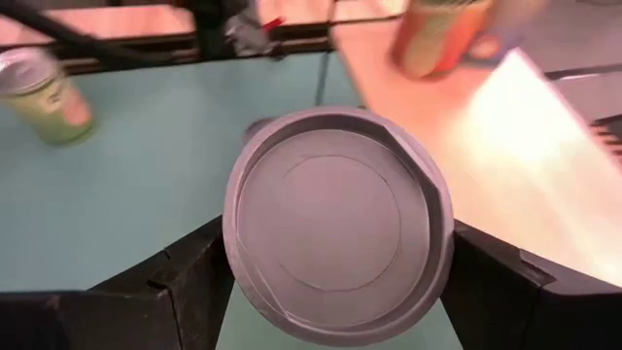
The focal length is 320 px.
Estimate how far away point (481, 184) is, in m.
0.251
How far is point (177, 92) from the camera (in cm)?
46.3
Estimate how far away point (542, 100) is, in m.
0.308
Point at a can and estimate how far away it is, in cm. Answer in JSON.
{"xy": [40, 92], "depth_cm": 33.7}
